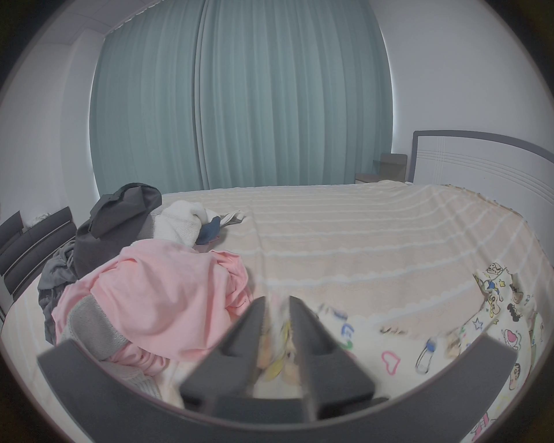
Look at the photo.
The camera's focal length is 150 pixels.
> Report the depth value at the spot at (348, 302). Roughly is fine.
around 18 cm
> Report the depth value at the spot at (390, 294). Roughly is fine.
around 18 cm
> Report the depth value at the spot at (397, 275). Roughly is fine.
around 21 cm
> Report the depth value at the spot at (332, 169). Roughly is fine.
around 120 cm
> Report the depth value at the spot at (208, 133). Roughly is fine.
around 104 cm
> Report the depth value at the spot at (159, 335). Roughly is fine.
around 9 cm
